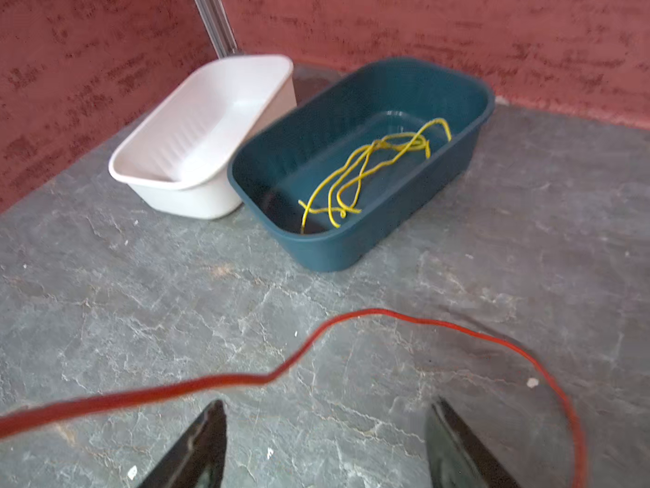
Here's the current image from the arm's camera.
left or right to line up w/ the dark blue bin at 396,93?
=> The answer is right.
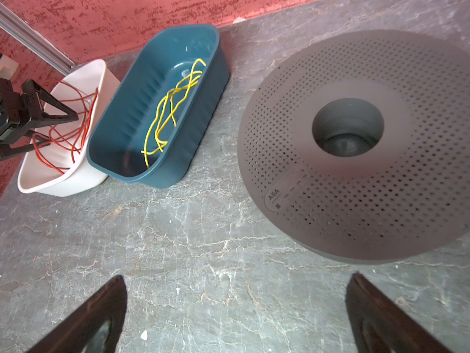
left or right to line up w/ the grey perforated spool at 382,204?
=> The answer is right.
